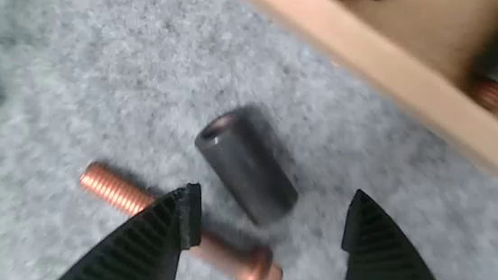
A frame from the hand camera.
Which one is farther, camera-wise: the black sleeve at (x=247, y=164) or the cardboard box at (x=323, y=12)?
black sleeve

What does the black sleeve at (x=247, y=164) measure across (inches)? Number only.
0.7

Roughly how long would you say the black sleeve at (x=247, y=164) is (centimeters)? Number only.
3.7

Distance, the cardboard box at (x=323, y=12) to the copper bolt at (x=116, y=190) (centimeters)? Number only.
9.4

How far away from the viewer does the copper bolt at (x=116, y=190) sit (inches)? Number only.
5.1

